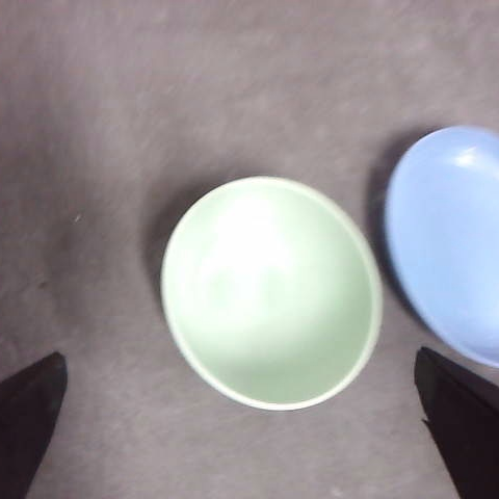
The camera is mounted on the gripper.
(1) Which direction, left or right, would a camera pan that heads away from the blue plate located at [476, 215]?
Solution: left
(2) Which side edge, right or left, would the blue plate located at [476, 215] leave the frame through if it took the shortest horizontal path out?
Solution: right
